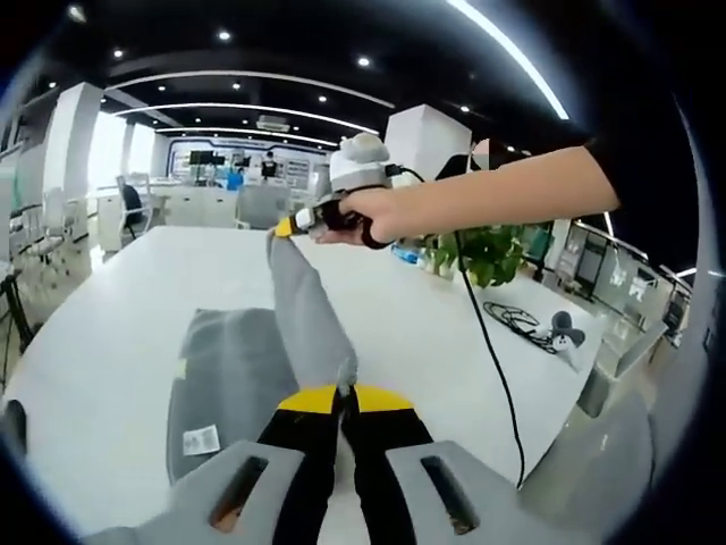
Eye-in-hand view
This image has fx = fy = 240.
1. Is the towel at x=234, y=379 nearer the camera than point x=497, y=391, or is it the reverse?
That would be the towel at x=234, y=379.
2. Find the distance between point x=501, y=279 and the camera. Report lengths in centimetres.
70.7 centimetres, roughly.
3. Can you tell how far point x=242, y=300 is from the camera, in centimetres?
The camera is 47.0 centimetres from point x=242, y=300.
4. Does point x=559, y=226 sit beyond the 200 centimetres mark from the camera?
Yes.
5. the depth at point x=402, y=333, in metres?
The depth is 0.491 metres.
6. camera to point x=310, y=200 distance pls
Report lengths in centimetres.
It's 286.2 centimetres away.
